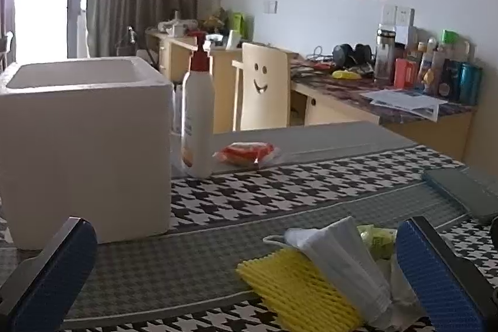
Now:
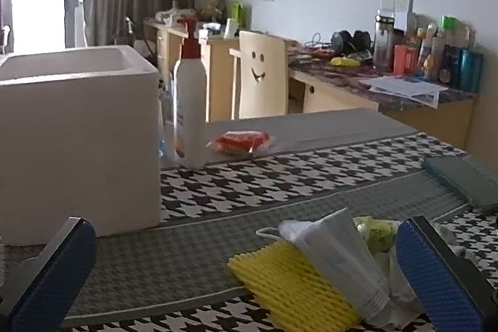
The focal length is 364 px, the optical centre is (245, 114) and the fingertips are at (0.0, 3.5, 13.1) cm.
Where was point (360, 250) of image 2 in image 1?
[363, 257]
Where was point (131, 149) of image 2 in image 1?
[141, 159]
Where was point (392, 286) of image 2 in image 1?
[393, 291]
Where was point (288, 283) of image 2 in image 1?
[293, 287]
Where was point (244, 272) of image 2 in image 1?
[252, 277]
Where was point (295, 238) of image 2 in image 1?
[302, 244]
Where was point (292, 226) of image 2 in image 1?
[297, 233]
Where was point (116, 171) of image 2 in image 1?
[128, 179]
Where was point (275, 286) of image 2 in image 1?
[282, 290]
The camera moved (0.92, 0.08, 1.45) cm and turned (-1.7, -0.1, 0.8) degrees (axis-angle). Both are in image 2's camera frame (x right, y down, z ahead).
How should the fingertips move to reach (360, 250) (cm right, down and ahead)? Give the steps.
Match in image 1: (363, 257)
Lens distortion: too large to triangulate
Depth ~ 25.7 cm
Right of the camera ~ 8.8 cm
Down from the camera ~ 10.5 cm
From the fingertips = (right, down, depth) - fingertips = (8.8, 10.5, 25.7) - (0.0, 3.5, 13.1) = (8.8, 7.0, 12.6) cm
Between the fingers? no
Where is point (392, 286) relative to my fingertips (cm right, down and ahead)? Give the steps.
Match in image 1: (393, 291)
Lens distortion: too large to triangulate
Depth ~ 24.5 cm
Right of the camera ~ 11.5 cm
Down from the camera ~ 13.5 cm
From the fingertips = (right, down, depth) - fingertips = (11.5, 13.5, 24.5) - (0.0, 3.5, 13.1) = (11.5, 10.0, 11.4) cm
Between the fingers? no
